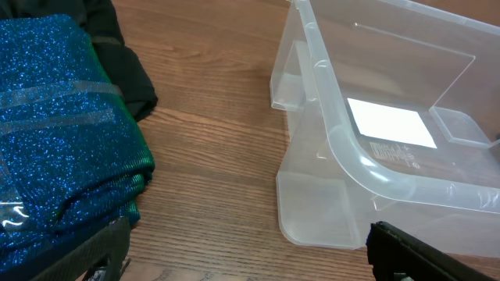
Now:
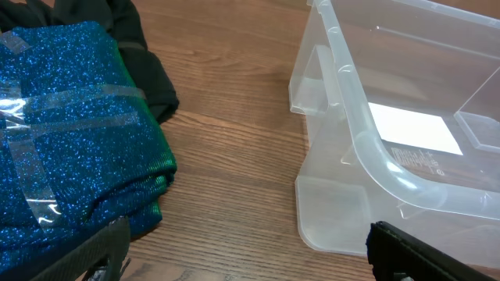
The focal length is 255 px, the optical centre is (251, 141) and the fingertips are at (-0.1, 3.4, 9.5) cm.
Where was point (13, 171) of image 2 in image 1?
out of view
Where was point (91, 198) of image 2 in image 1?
[62, 199]
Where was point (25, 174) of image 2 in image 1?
out of view
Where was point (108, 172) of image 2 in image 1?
[80, 172]
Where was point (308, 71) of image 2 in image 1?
[288, 67]
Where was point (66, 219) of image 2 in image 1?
[35, 222]
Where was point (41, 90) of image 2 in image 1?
[5, 87]
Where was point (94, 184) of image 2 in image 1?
[64, 184]
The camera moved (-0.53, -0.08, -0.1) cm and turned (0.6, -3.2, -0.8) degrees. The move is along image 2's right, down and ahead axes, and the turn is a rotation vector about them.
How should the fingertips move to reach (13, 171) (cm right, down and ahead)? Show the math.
Match in image 1: out of view, so can't triangulate
Estimated depth ≈ 16.0 cm
Right of the camera ≈ -15.1 cm
Down from the camera ≈ 1.9 cm
From the fingertips = (right, down, depth) − fingertips = (-15.1, 1.9, 16.0) − (-0.1, 3.4, 9.5) = (-15.0, -1.5, 6.5) cm
Would the fingertips close on that exact spot? no
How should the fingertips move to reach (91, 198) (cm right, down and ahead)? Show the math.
Match in image 1: (62, 199)
Lens distortion: small
Without the rotation = (62, 199) rotated by (-0.6, 3.2, 0.8) degrees = (82, 197)
Shift in x = 82 − 91 = -9 px, too small to triangulate
Estimated depth ≈ 16.0 cm
Right of the camera = (x − centre x) × depth ÷ focal length = (91 − 251) × 16.0 ÷ 255 = -10.0 cm
Down from the camera = (y − centre y) × depth ÷ focal length = (198 − 141) × 16.0 ÷ 255 = 3.6 cm
From the fingertips = (right, down, depth) − fingertips = (-10.0, 3.6, 16.0) − (-0.1, 3.4, 9.5) = (-9.9, 0.2, 6.5) cm
Would the fingertips close on that exact spot? no
